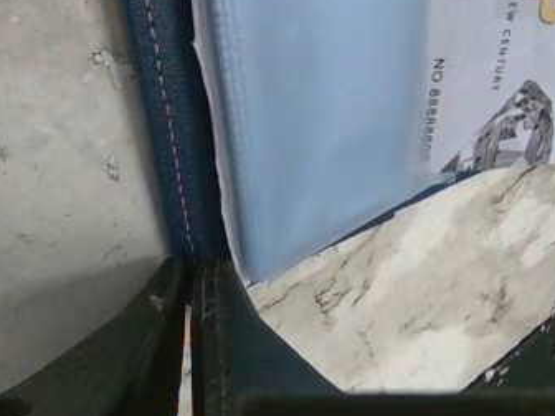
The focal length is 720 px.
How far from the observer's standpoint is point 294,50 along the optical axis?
0.134m

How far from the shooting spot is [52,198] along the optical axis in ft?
0.427

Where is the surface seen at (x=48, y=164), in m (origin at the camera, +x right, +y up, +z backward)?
(-0.042, 0.008, -0.128)

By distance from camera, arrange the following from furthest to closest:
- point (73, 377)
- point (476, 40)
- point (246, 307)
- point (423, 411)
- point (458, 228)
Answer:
point (458, 228)
point (476, 40)
point (246, 307)
point (73, 377)
point (423, 411)

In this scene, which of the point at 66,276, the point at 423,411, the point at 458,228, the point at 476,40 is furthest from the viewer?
the point at 458,228

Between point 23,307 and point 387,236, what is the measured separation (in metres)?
0.093

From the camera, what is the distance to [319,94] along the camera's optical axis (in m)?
0.142

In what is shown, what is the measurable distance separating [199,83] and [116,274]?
4.3 centimetres

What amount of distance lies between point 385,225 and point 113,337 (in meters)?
0.101

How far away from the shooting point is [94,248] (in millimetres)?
140

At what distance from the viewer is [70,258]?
0.449 ft

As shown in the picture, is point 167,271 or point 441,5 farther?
point 441,5

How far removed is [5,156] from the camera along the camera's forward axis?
0.402 ft

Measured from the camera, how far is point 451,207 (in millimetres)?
197

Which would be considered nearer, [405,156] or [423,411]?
[423,411]

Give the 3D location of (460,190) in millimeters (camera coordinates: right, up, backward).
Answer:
(49, 5, -196)

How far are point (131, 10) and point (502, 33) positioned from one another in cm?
8.8

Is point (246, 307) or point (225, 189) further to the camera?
point (225, 189)

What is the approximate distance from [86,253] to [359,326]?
8.3 centimetres

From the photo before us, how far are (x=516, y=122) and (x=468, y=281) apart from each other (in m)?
0.055

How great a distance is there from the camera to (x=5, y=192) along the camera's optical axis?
125 millimetres

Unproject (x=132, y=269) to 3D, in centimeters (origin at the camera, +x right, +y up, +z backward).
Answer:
(-3.0, -1.3, -14.6)

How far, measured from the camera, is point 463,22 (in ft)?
0.521
